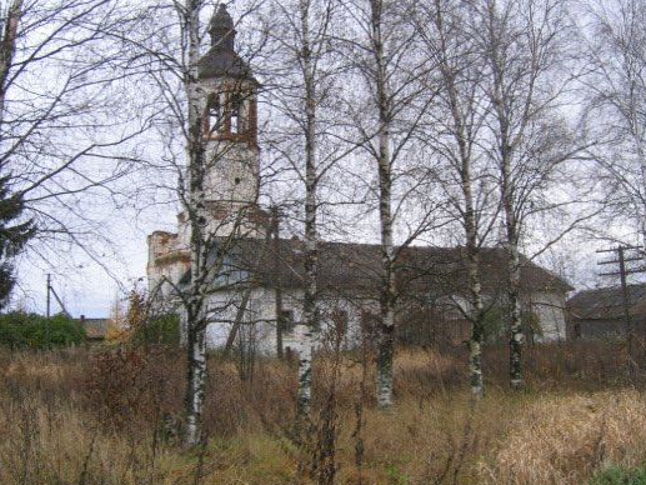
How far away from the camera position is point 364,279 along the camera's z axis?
57.1ft

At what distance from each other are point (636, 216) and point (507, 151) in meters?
6.33

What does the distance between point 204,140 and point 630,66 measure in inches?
585

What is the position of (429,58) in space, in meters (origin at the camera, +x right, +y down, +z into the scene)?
(2.11, -3.66, 14.33)

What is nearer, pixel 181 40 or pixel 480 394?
pixel 181 40

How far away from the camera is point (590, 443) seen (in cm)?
814

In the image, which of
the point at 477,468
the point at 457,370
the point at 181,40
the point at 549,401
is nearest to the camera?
the point at 477,468

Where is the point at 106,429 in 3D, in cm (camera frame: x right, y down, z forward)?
(-276, 238, 941)

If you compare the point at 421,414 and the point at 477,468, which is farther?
the point at 421,414

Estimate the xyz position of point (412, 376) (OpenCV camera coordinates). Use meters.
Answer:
(2.09, 3.11, 16.95)

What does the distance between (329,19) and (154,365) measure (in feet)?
22.0

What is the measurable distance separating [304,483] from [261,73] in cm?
644

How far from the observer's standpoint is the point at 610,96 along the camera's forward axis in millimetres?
20112

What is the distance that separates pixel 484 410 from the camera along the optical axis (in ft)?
39.6

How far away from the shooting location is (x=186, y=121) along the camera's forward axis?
10.3 metres

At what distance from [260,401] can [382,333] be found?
2598 mm

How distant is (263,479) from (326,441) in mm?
3365

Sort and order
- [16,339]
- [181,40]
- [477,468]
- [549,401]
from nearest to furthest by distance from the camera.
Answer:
[477,468] → [181,40] → [549,401] → [16,339]

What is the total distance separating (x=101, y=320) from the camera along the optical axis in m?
63.1

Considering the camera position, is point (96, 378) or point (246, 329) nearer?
point (96, 378)

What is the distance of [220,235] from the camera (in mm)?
12756

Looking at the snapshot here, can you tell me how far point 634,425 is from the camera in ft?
28.4

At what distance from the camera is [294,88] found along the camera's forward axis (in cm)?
1122
